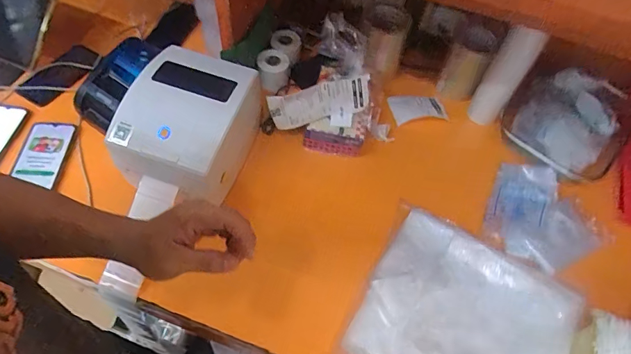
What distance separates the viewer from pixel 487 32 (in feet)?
2.611

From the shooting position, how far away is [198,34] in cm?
106.8

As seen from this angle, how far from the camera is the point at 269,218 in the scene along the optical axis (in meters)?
0.751

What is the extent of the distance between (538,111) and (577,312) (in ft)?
1.248

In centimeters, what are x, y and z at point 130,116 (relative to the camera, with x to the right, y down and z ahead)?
(-29.2, -9.5, 64.1)

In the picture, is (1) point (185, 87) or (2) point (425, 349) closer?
(2) point (425, 349)

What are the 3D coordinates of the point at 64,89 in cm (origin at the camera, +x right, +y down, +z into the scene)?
(-51.1, -17.9, 82.4)

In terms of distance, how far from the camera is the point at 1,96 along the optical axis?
822mm

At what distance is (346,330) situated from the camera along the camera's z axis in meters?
0.599

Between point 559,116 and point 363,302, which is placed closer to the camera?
point 363,302

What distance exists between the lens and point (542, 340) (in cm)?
61.3

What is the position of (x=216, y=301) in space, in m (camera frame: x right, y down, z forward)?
(-0.154, 0.194, 0.630)

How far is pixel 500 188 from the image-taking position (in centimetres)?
75.2

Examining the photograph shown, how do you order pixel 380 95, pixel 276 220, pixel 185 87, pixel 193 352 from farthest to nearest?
pixel 193 352
pixel 380 95
pixel 276 220
pixel 185 87

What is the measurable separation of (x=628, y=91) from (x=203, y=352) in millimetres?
1176

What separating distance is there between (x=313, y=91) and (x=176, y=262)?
0.456 meters

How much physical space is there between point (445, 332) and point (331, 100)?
0.442m

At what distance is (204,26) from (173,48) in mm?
407

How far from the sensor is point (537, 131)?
80.6 centimetres

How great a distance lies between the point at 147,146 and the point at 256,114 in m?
0.220

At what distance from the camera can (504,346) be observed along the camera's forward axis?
60.3 cm

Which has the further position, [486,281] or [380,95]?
[380,95]

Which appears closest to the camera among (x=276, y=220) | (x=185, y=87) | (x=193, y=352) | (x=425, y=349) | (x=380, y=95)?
(x=425, y=349)
